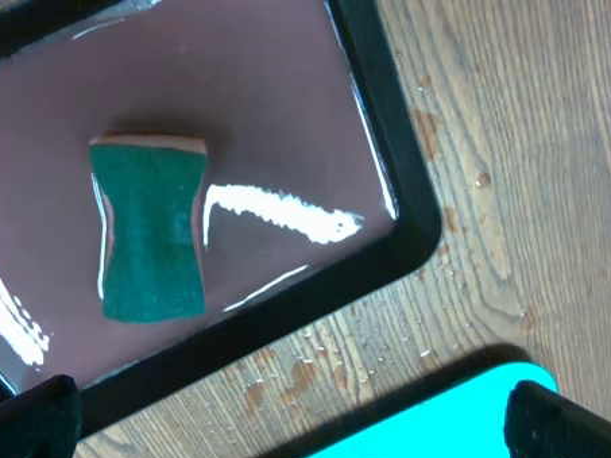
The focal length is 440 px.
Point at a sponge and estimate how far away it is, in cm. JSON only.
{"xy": [149, 166], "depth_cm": 20.0}
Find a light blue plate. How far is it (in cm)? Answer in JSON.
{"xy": [433, 446], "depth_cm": 33.8}
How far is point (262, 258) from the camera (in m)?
0.26
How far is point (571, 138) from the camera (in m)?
0.28
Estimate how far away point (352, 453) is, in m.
0.32
